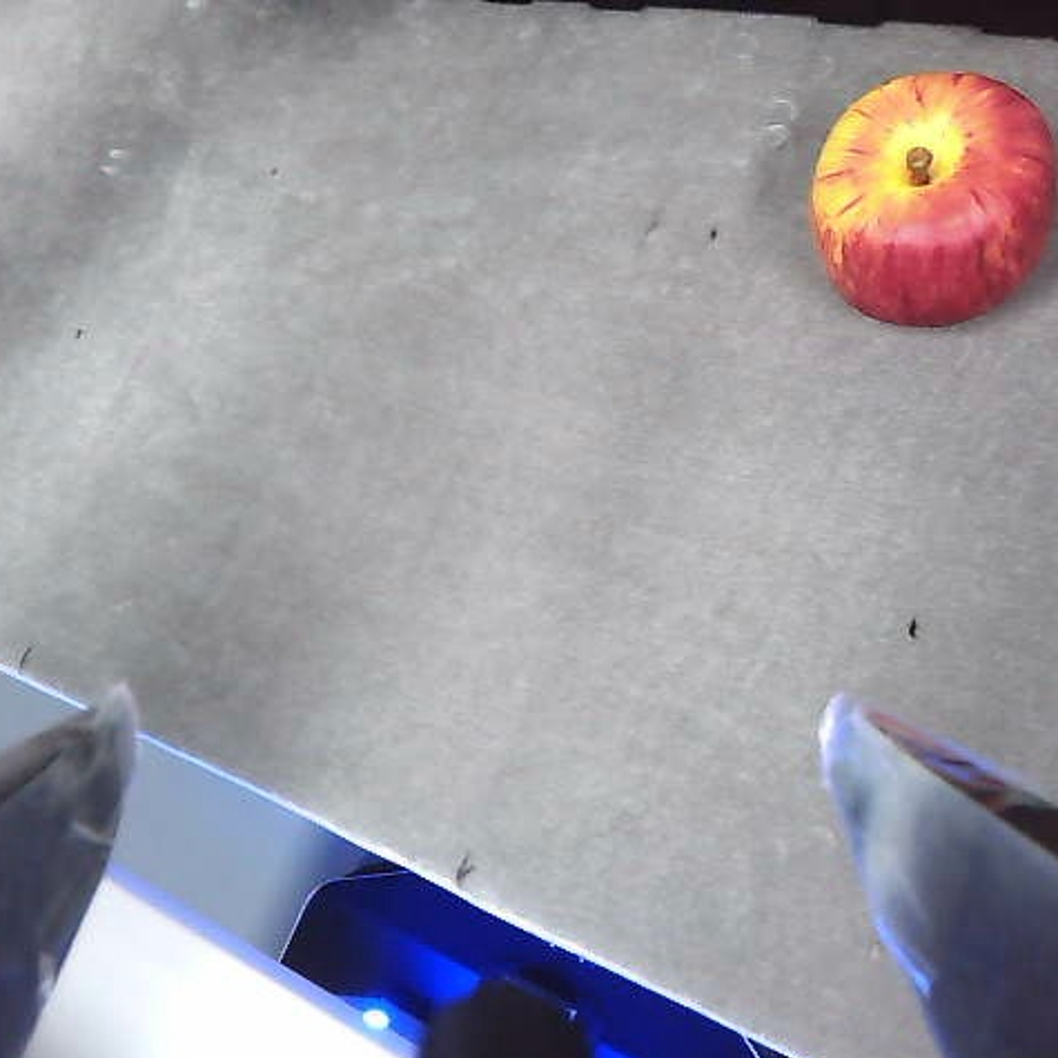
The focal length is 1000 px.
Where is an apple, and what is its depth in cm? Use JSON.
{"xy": [932, 197], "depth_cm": 28.8}
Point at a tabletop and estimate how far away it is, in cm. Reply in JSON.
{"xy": [426, 404], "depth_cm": 39.7}
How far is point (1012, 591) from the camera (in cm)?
30.2
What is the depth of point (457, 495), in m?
0.38
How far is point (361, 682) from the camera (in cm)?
36.8
